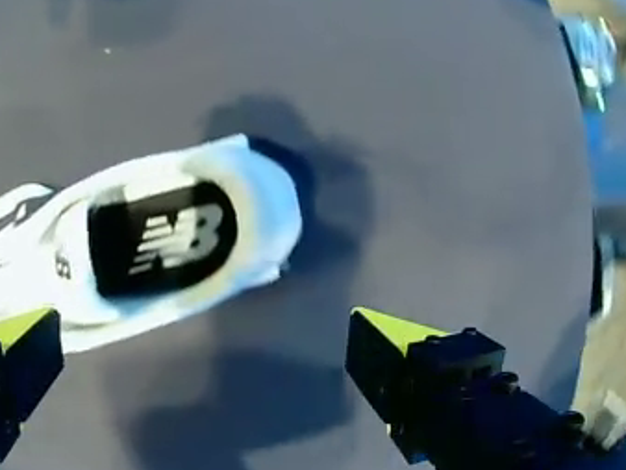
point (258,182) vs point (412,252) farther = point (412,252)
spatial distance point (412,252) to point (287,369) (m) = 0.12
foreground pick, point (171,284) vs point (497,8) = point (171,284)
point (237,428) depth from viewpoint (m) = 0.27
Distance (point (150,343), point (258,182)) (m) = 0.16
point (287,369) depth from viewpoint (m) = 0.27
